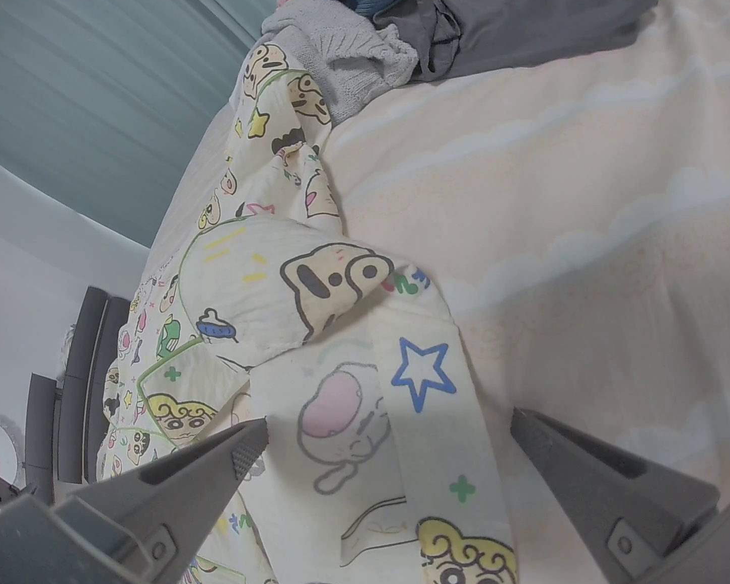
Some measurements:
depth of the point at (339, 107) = 19.1 centimeters
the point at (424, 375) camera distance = 9.2 centimeters
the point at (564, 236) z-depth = 8.0 centimeters
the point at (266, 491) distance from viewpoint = 11.1 centimeters
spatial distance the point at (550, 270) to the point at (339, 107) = 20.4 centimeters
